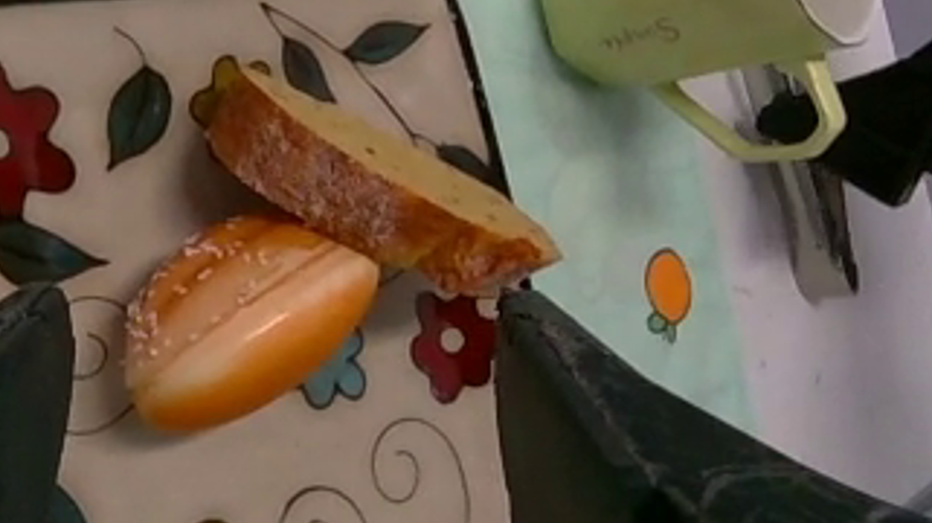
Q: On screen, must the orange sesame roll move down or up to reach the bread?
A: Up.
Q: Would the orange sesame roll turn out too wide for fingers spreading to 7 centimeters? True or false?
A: False.
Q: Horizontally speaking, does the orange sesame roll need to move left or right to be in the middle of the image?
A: Right.
